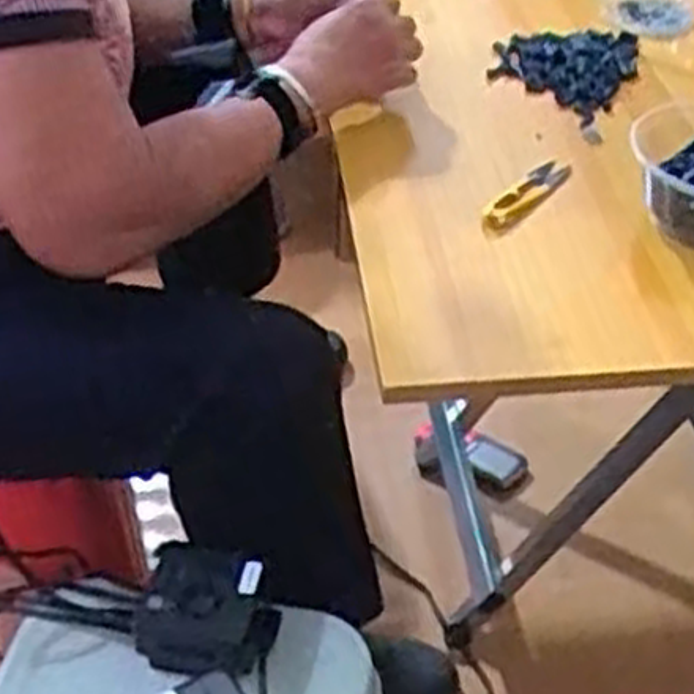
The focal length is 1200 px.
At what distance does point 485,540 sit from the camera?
4.354ft

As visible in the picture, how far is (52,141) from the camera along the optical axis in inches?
32.41

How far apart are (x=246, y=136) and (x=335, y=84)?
0.10 metres

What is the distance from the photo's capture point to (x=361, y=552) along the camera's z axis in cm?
99.7

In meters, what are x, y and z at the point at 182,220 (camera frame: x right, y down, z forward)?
(-0.118, -0.091, 0.868)

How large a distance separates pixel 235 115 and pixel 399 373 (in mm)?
266

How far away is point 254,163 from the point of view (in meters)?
0.91

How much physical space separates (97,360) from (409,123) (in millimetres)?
331

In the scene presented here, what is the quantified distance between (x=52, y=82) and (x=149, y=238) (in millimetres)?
125

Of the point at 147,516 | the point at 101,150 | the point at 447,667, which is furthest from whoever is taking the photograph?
the point at 147,516

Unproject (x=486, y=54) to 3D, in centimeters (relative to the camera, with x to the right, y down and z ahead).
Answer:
(12.8, -26.8, 108.2)

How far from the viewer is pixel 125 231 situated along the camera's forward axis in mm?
846

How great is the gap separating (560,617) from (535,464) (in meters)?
0.21

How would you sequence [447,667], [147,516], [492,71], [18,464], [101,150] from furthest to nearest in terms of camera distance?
[147,516] > [447,667] > [492,71] > [18,464] > [101,150]

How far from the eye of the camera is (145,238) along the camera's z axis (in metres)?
0.85

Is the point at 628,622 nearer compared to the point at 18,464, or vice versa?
the point at 18,464

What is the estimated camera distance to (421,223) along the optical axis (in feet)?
2.89

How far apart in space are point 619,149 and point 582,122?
0.197 ft

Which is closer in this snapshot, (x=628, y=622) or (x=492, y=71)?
(x=492, y=71)

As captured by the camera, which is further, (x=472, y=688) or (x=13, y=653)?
(x=472, y=688)

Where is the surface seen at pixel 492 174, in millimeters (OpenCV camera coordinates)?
(112, -132, 909)

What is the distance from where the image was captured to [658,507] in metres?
1.42

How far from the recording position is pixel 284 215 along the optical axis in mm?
1560
